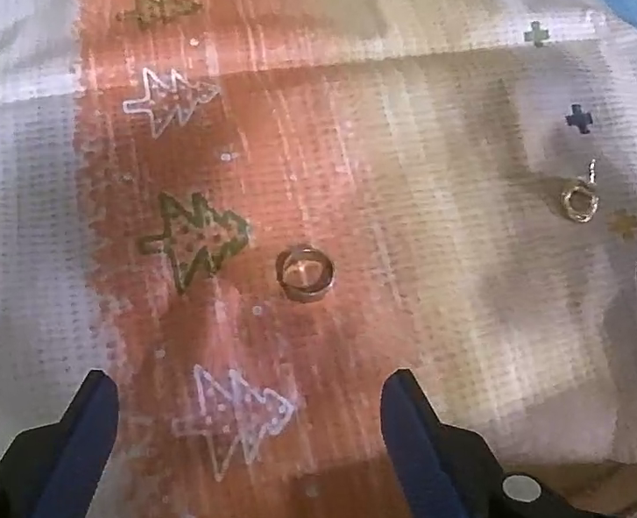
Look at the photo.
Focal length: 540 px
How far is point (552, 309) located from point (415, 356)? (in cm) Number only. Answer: 6.4
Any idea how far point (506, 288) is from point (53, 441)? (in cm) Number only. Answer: 17.5
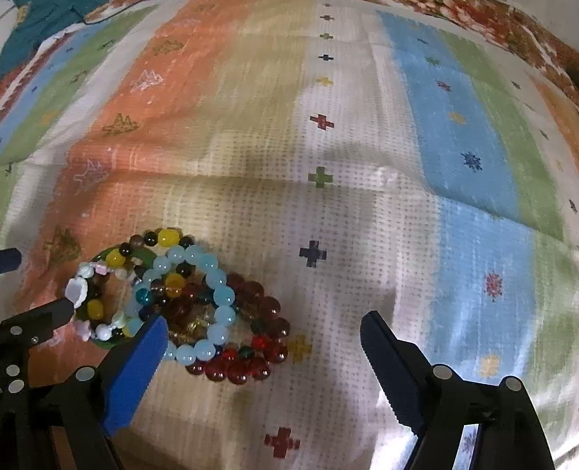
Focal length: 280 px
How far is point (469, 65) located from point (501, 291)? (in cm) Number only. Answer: 33.6
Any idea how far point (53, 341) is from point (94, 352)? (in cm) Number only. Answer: 4.2
